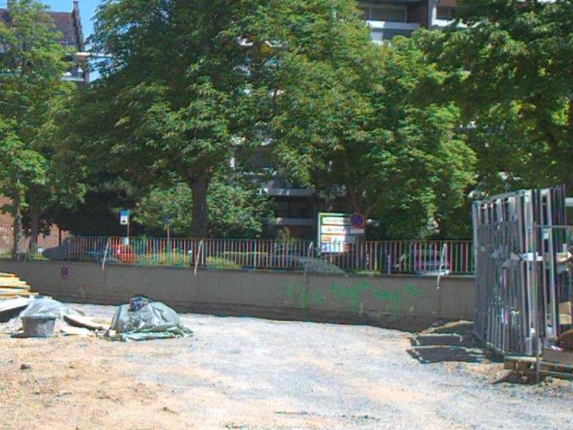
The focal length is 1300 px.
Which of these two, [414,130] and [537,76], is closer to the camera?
[537,76]

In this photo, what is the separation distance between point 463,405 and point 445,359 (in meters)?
4.94

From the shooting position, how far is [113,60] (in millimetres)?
39637

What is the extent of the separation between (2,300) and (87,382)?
1541 centimetres

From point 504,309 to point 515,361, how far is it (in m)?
3.15

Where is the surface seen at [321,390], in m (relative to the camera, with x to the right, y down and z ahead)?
(0.42, 2.04, 15.94)

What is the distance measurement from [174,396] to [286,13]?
93.1 ft

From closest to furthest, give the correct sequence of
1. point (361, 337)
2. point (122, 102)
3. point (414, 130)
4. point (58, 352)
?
point (58, 352) → point (361, 337) → point (122, 102) → point (414, 130)

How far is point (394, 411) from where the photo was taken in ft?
46.6

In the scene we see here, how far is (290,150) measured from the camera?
3727 cm

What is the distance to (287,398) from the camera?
49.6 ft

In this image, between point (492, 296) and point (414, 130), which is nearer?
point (492, 296)

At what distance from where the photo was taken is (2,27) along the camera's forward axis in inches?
1881

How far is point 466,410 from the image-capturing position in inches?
568

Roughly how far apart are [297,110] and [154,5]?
588 centimetres

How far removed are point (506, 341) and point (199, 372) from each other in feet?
16.6

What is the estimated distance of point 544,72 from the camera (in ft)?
104

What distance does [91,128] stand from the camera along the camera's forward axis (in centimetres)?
3948

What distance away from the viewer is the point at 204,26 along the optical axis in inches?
1544

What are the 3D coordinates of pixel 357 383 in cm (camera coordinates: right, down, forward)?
(91, 207, 1700)

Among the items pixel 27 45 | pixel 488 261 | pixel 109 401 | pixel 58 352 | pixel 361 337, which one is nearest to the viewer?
pixel 109 401

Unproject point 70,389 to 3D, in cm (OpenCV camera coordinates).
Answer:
(-246, 190, 1469)

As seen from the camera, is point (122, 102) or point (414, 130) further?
point (414, 130)
